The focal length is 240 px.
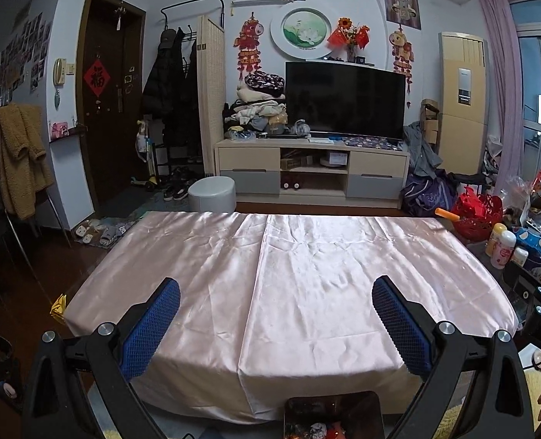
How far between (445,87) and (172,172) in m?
2.66

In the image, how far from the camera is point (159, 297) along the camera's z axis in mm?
95

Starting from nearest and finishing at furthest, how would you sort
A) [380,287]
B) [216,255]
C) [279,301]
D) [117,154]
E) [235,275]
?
1. [380,287]
2. [279,301]
3. [235,275]
4. [216,255]
5. [117,154]

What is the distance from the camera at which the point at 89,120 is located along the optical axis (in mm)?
1546

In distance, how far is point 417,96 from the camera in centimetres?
174.9

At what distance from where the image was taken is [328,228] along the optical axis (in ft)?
2.23

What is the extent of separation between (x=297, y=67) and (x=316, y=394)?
2.08 meters

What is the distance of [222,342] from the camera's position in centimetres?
34.3

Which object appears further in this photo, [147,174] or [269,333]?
[147,174]

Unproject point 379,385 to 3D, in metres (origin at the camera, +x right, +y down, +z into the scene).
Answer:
(0.182, 0.285, 0.299)

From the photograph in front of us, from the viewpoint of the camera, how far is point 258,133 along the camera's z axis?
1.85 meters

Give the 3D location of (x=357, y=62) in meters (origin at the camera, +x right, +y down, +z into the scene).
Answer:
(0.781, -1.431, 1.712)

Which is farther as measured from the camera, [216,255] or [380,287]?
[216,255]

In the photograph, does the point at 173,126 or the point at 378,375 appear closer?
the point at 378,375

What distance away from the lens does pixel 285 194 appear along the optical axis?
181.3 cm

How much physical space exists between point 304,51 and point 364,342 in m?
2.21

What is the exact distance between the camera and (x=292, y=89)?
1749mm

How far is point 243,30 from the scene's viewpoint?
1.67 meters

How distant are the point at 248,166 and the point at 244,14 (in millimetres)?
1532

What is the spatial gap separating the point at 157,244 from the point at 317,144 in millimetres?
1367

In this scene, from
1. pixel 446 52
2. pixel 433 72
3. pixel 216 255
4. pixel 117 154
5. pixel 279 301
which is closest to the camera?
pixel 279 301

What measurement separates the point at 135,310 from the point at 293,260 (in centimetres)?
47.9

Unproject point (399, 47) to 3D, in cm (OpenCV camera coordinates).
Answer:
(121.5, -163.6, 155.6)
